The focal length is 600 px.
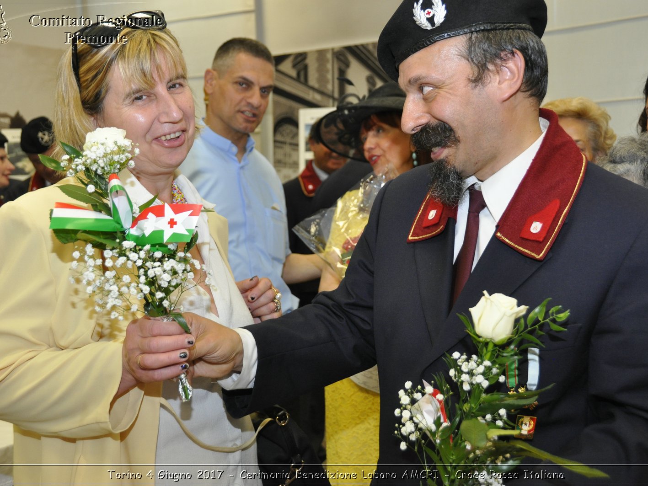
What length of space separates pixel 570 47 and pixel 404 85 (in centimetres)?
230

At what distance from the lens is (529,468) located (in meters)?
1.34

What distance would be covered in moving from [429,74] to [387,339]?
0.78 m

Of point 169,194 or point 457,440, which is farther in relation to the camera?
point 169,194

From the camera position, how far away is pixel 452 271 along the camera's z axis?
168 cm

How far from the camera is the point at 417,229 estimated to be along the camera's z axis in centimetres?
181

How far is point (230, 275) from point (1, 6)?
1.39 meters

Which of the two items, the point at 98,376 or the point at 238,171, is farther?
the point at 238,171

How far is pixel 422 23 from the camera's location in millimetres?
1726

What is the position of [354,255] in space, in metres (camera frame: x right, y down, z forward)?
(0.10, 0.04, 2.03)

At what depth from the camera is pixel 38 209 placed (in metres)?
1.64

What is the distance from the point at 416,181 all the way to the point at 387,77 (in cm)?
406

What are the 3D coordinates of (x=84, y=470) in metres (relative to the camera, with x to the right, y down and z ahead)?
(-0.68, 0.65, 1.72)

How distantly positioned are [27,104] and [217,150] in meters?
1.15

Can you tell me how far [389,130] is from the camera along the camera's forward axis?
3.42m

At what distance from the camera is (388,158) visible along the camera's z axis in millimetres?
3374

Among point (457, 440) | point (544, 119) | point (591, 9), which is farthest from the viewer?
point (591, 9)

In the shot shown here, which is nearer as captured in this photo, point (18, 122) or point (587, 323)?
point (587, 323)

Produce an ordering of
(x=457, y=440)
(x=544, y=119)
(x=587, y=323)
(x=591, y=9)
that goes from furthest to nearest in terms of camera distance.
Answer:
(x=591, y=9), (x=544, y=119), (x=587, y=323), (x=457, y=440)

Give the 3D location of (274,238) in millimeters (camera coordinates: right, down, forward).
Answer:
(-335, -28, 4024)

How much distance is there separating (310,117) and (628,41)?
3.69 m

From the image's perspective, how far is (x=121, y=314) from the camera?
1.61 m

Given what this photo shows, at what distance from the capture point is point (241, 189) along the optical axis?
157 inches
